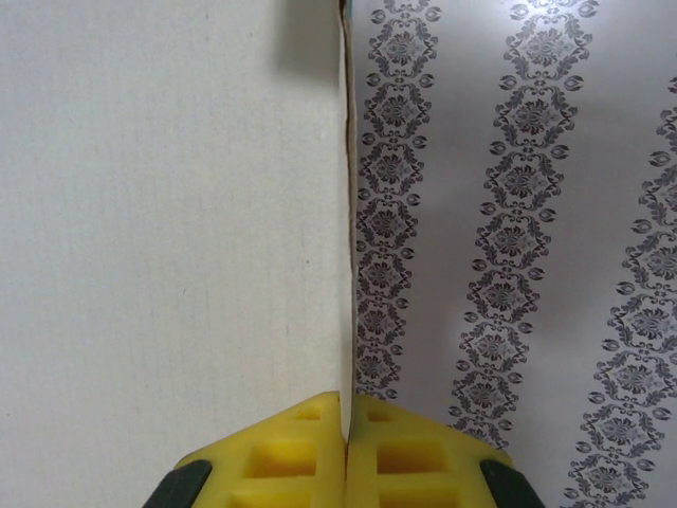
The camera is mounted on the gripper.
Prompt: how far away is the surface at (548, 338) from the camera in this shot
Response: about 42.7 cm

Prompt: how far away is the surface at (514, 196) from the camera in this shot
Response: about 40.9 cm

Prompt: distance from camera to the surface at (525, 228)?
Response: about 41.2 cm

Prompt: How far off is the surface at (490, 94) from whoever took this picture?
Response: about 39.7 cm

